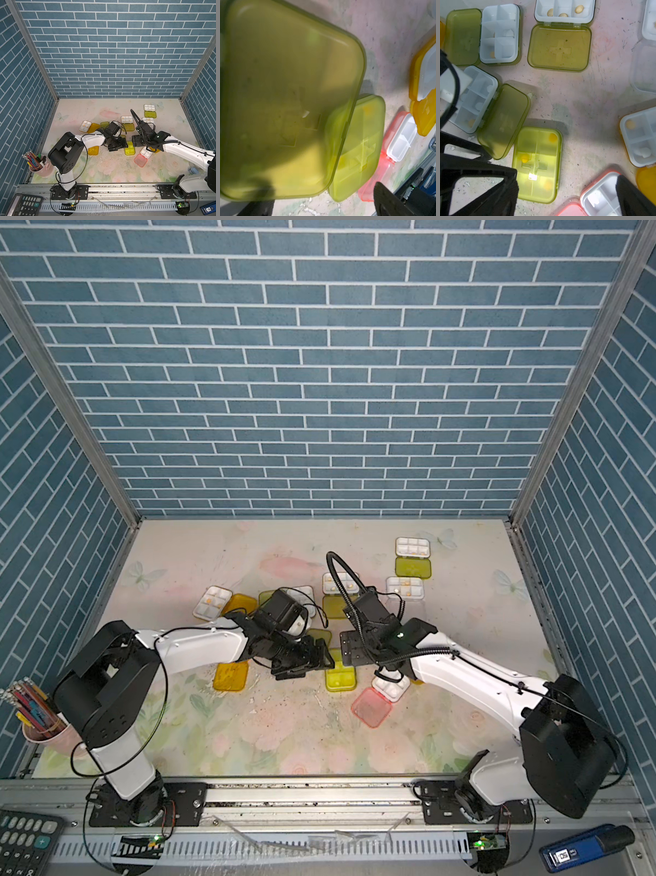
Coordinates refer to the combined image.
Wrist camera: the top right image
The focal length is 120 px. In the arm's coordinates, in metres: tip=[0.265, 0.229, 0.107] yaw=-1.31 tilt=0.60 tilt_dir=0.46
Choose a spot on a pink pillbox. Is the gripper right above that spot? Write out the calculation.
Pink pillbox: pixel (599, 198)
Going straight down, the gripper lands at: (572, 153)
Gap right in the picture ~ 0.037 m
Gap up in the picture ~ -0.051 m
Picture right, in the arm's axes = (cos(yaw), sin(yaw)) = (cos(-1.31), sin(-1.31)) = (0.258, -0.966)
Picture up, in the arm's axes = (-sin(yaw), cos(yaw)) = (0.966, 0.258)
Move = gap right * picture right + gap up * picture up = 0.037 * (0.258, -0.966) + (-0.051) * (0.966, 0.258) = (-0.040, -0.049) m
Goal = tip + move = (0.265, 0.229) + (-0.040, -0.049) = (0.225, 0.180) m
Distance to move = sqrt((-0.040)**2 + (-0.049)**2) = 0.063 m
Lined up (within 0.02 m)? 0.063 >= 0.02, so no
